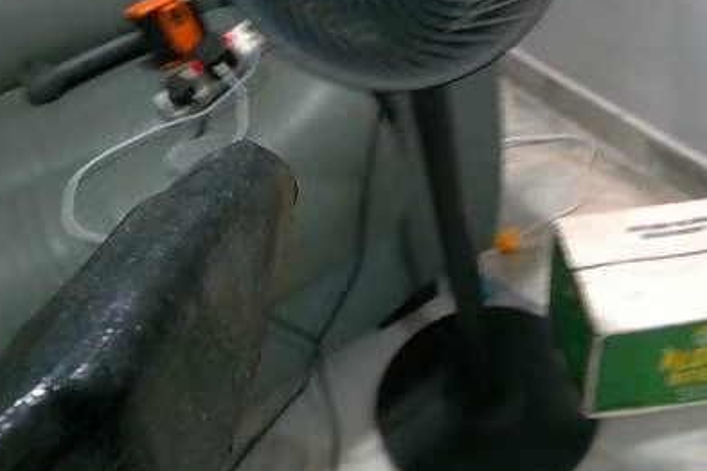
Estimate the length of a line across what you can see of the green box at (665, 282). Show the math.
Physical span ≈ 25.2 cm
Edges: (655, 206), (683, 405)
Span in the image = √((683 − 655)² + (405 − 206)²) = 201 px
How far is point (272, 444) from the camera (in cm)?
95.9
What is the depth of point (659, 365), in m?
0.87
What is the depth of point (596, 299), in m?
0.86
